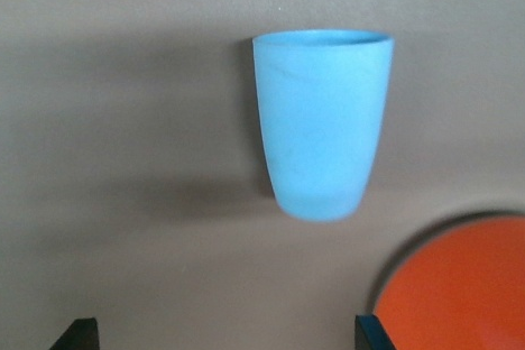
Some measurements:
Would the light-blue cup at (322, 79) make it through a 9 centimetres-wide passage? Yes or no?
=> yes
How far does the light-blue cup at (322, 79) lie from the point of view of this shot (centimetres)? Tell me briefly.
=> Measured from the camera, the light-blue cup at (322, 79) is 21.5 centimetres away.
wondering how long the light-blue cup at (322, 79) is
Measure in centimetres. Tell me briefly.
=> Lengthwise, the light-blue cup at (322, 79) comes in at around 11.7 centimetres.
